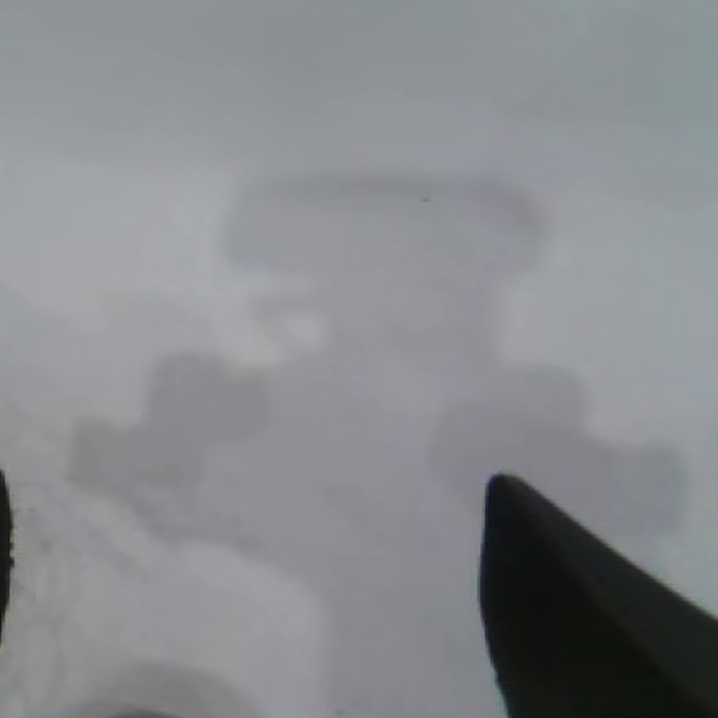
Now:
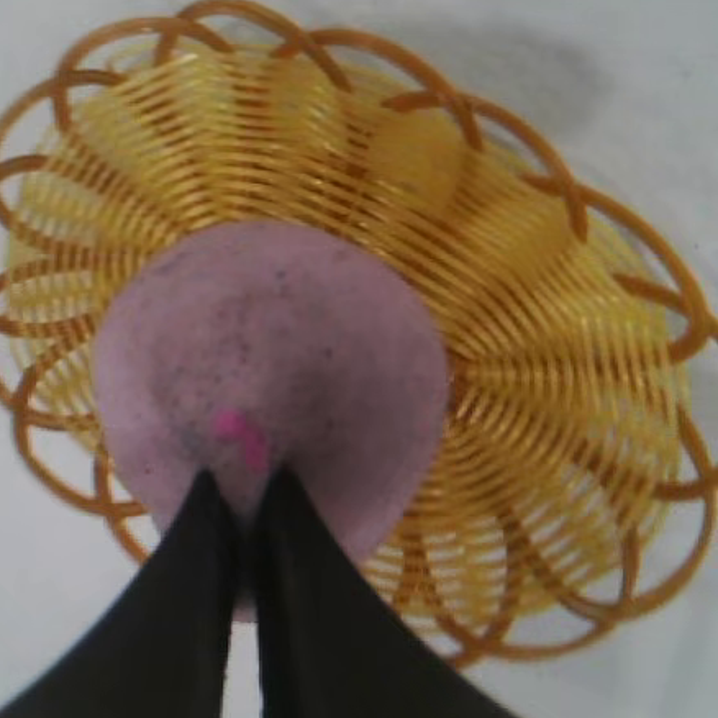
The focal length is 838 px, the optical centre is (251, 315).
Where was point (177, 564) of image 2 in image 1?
on the gripper
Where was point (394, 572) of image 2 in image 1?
out of view
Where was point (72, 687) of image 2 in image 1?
on the gripper
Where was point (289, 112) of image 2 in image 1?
out of view
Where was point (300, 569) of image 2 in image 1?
on the gripper
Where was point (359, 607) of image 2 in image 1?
on the gripper
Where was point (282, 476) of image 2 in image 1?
moved
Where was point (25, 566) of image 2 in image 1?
out of view
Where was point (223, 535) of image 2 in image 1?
on the gripper
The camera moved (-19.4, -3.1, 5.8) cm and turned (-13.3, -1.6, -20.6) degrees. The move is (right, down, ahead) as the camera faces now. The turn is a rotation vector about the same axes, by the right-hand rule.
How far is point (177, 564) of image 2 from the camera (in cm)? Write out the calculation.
Same point in image 1: it moves with the camera, so can't triangulate
Depth: about 9.2 cm
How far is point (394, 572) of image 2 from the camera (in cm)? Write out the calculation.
Same point in image 1: out of view, so can't triangulate
Depth: about 20.9 cm
